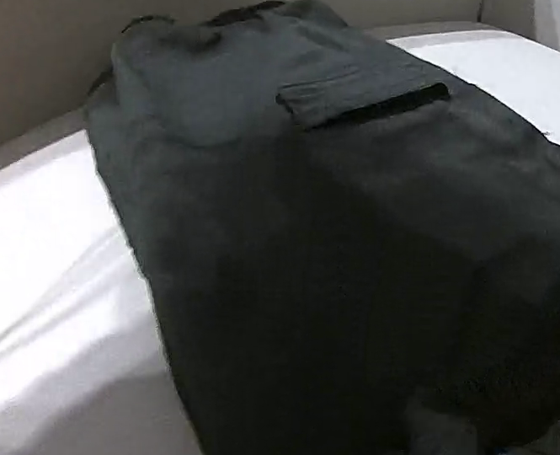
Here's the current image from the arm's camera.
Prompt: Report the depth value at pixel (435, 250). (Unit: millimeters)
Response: The depth is 179 millimeters.

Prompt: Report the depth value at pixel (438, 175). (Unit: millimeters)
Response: The depth is 214 millimeters.

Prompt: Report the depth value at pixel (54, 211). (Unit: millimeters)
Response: The depth is 258 millimeters.

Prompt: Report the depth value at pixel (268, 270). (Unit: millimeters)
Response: The depth is 172 millimeters.

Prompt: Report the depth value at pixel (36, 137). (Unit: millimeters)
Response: The depth is 336 millimeters.

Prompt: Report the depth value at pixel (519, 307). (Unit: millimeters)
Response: The depth is 156 millimeters.

